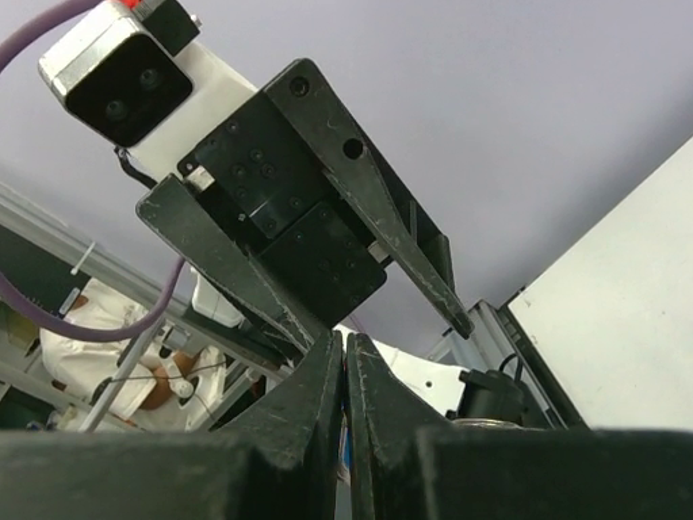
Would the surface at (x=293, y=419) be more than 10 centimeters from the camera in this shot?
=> No.
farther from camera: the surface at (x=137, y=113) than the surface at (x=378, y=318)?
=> No.
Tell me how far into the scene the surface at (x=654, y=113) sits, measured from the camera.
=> 76.3 centimeters.
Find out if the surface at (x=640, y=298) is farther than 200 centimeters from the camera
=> No.
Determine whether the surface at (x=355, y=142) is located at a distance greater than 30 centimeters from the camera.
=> No.
